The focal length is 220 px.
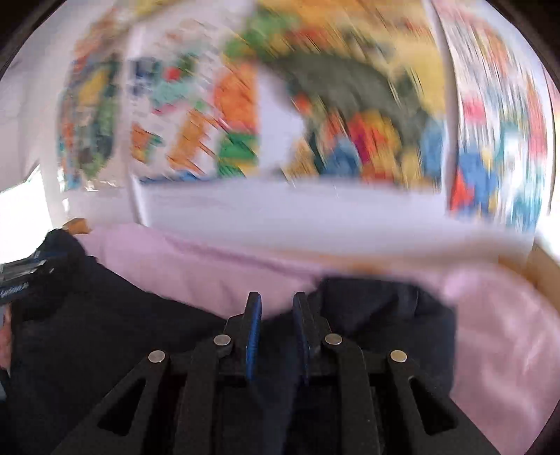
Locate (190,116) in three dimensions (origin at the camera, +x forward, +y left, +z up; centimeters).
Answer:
(26.5, 13.2, 19.1)

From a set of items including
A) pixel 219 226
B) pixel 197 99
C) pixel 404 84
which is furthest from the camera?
pixel 219 226

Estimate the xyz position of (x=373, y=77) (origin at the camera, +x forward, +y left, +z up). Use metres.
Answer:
(0.188, -0.119, 0.205)

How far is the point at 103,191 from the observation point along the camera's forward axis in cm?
39.3

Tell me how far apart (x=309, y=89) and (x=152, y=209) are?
1.149 ft

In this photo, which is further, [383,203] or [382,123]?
[383,203]

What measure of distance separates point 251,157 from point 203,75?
6.16 inches

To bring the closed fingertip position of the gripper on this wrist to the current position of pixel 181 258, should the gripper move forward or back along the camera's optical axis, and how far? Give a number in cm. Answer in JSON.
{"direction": "forward", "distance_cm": 9.9}

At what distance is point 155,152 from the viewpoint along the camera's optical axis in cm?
30.4

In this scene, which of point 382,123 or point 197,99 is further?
point 197,99

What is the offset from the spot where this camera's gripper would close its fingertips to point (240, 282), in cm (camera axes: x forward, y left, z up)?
(7.1, 3.6, -0.2)

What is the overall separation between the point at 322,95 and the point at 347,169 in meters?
0.10

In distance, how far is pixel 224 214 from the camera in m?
0.34

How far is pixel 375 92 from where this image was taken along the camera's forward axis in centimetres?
19.8

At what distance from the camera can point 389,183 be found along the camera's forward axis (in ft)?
0.83

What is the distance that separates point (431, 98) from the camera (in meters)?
0.17

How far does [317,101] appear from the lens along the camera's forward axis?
22.7 centimetres

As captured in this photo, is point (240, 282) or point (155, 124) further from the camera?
point (155, 124)

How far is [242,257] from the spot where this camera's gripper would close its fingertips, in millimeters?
114

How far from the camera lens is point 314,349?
7.3 centimetres

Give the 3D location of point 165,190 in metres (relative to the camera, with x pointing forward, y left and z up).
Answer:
(0.341, 0.202, 0.094)

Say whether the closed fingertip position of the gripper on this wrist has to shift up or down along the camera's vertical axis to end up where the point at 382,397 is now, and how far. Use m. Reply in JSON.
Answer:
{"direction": "down", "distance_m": 0.018}

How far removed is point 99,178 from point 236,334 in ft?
1.82

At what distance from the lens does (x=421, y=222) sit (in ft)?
0.85

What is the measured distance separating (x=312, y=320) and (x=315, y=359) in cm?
2.4

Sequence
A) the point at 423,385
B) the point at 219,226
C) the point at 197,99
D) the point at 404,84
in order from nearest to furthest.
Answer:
the point at 423,385 → the point at 404,84 → the point at 197,99 → the point at 219,226

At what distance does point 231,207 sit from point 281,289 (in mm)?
179
